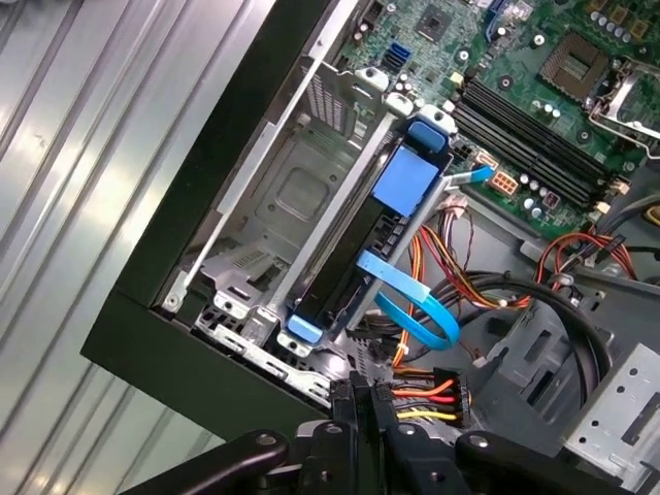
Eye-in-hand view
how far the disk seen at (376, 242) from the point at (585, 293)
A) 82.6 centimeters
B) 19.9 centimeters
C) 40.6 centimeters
B)
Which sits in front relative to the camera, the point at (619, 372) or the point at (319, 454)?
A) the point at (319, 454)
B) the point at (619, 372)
A)
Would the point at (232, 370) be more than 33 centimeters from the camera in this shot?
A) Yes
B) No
B)
